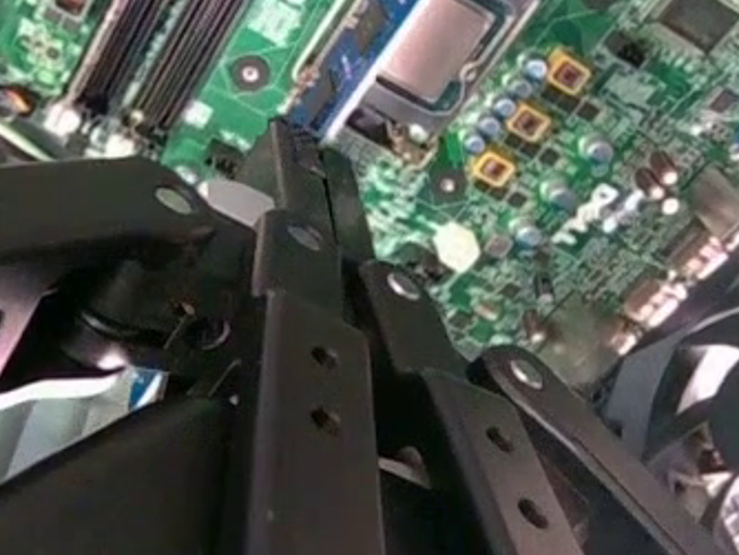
how far is point column 23, row 334 from point column 554, row 410 in real life
Answer in mm.
approx. 69 mm
How far away from the viewer does point column 23, row 334 sit? Answer in mm.
approx. 103 mm
farther from camera: point column 587, row 175 or point column 189, row 1?
point column 587, row 175
Which object, point column 722, row 202 or point column 554, row 410, has more distance to the camera?
point column 722, row 202
Figure out whether point column 545, row 250 or point column 474, row 421 is nearer the camera.
point column 474, row 421
Can you estimate how far point column 545, row 250 is from point column 189, row 1? Answer in mm.
approx. 148 mm
